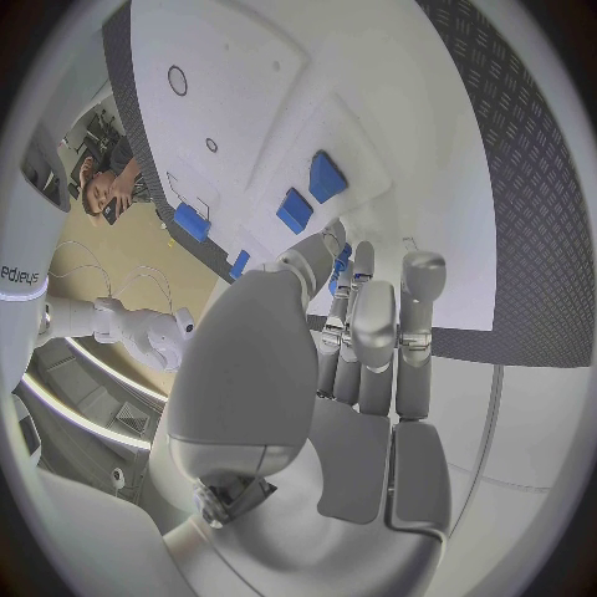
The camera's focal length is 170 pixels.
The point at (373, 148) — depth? I'd say 7.2 centimeters.
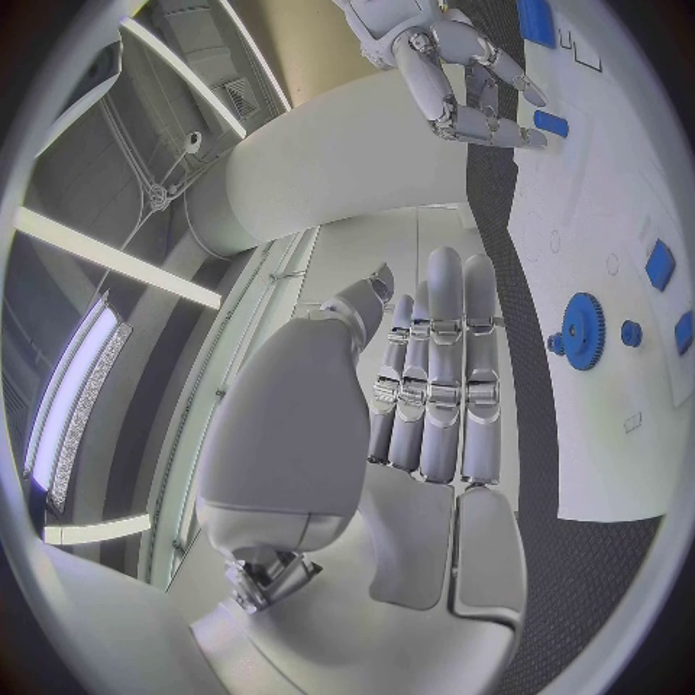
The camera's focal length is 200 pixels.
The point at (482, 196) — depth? I'd say 41.0 centimeters.
